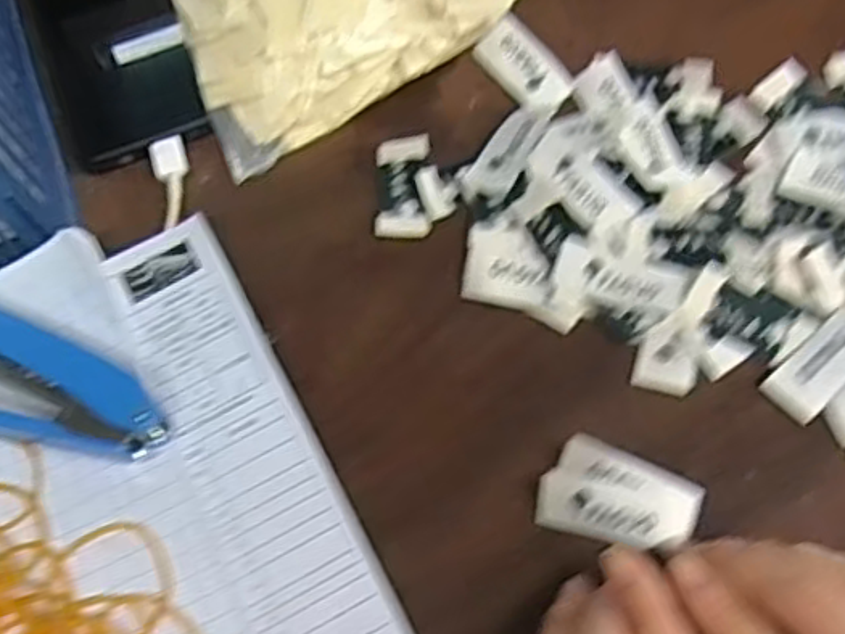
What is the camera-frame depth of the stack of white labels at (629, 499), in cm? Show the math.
Edge pixels: (540, 478), (699, 518)
Real size across the line of sight ≈ 5.5 cm
Size in the image = √((699 − 540)² + (518 − 478)²) = 164 px
Focal length ≈ 920 px
Depth = focal length × real size ÷ size in the image = 920 × 5.5 ÷ 164 = 30.9 cm
